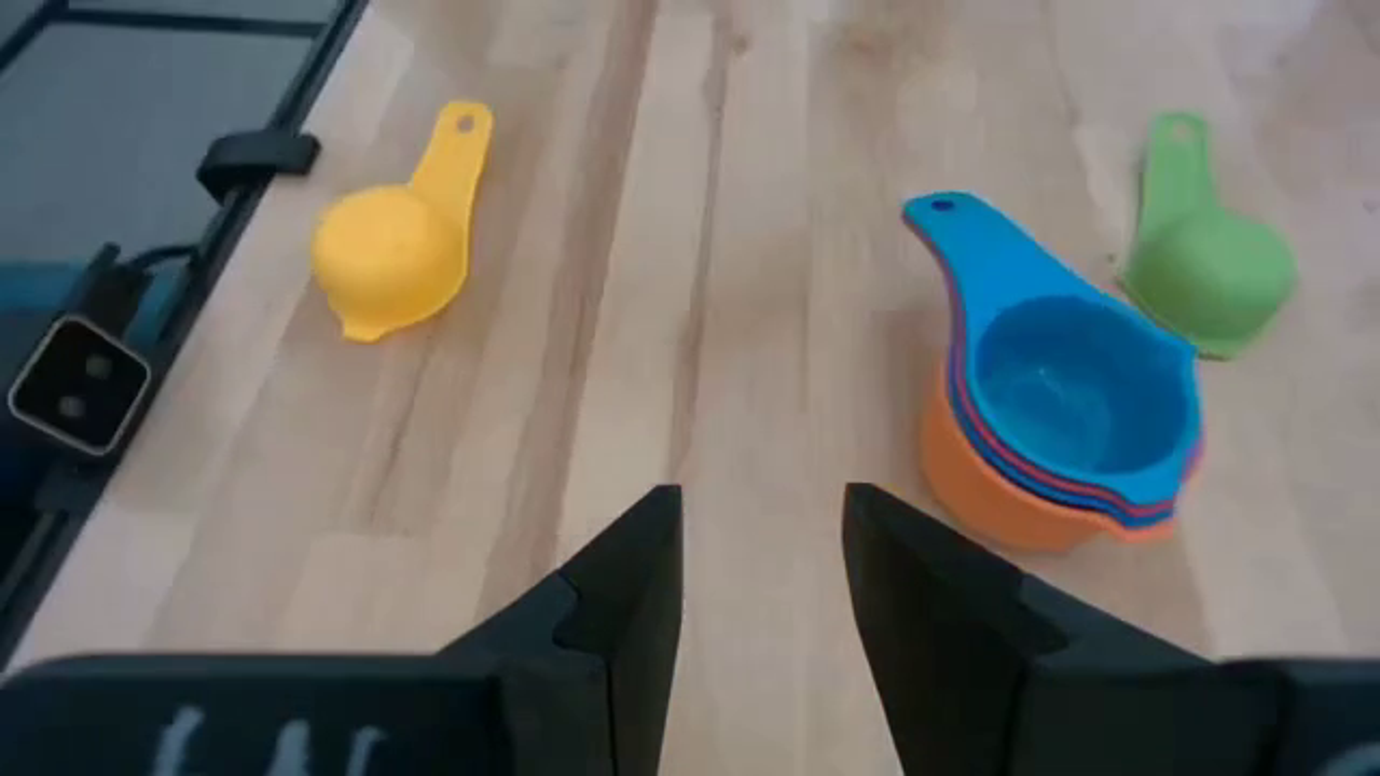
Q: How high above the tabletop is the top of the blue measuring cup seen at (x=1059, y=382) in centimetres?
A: approximately 6.0 cm
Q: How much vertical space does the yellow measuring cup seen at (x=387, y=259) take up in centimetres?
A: approximately 3.5 cm
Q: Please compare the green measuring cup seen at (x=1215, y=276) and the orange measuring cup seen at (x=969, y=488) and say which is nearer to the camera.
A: the orange measuring cup
